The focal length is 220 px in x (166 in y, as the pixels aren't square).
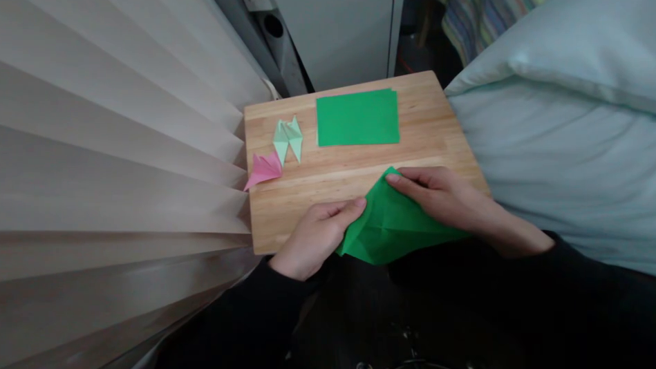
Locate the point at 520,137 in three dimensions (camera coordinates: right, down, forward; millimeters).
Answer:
(287, -92, 315)

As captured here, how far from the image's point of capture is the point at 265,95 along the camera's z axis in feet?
1.969

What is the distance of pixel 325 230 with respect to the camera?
0.214 meters

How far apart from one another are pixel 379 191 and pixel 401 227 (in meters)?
0.067

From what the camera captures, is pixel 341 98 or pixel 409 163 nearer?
pixel 409 163

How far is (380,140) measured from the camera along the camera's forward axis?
1.299 feet

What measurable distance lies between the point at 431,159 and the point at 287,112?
309 mm

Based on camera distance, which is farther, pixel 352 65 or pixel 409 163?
pixel 352 65

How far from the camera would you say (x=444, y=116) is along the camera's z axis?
15.34 inches

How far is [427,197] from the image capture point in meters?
0.208

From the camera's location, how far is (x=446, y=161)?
36.2 centimetres

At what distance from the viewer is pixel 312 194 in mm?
389

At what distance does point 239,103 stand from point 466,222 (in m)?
0.516

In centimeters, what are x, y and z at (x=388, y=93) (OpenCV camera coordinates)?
(11.8, -23.7, 42.6)

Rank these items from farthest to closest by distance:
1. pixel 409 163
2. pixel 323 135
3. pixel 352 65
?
pixel 352 65 → pixel 323 135 → pixel 409 163

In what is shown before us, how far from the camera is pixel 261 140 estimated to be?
44.2cm

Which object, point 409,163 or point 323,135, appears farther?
point 323,135

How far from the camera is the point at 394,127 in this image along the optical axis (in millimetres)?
399

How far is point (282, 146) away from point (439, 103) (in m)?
0.313

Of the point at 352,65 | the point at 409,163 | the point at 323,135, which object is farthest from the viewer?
the point at 352,65

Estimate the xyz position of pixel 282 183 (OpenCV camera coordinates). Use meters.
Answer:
(-0.082, -0.003, 0.405)

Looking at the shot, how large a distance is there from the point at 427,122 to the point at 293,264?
378mm

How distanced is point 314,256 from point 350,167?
23.1 centimetres
